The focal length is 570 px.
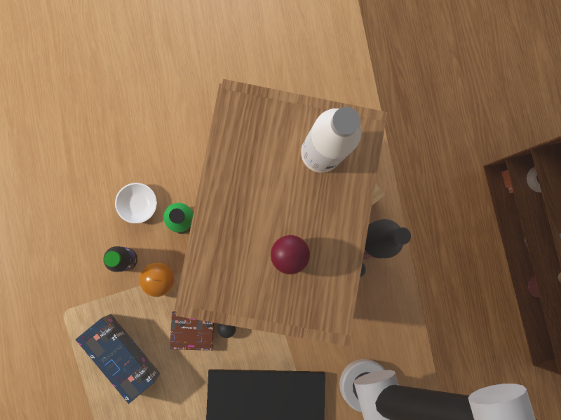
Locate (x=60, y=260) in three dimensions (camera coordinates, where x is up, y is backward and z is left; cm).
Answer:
(-11.0, -122.6, 47.5)

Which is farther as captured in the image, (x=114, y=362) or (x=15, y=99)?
(x=15, y=99)

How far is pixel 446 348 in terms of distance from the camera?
2.22m

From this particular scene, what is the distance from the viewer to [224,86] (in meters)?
0.78

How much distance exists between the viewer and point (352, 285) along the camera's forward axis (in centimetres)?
76.9

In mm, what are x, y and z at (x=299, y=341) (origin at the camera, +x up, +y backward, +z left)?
(-291, -1250, -42)

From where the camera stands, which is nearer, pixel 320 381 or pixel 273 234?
pixel 273 234

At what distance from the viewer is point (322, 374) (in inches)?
48.24

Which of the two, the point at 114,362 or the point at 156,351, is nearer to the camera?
the point at 114,362

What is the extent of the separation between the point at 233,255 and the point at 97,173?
0.61 meters

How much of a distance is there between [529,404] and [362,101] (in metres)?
0.75

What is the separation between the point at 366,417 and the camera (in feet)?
3.56

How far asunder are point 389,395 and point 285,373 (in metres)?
0.26

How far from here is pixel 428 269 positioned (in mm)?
2245

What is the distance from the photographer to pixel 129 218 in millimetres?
1230

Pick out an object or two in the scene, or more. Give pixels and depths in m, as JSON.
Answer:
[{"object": "bottle", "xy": [178, 218], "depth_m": 1.131}, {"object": "bowl", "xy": [135, 203], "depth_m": 1.245}]

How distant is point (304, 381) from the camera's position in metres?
1.22

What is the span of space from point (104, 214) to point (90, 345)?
0.28 m
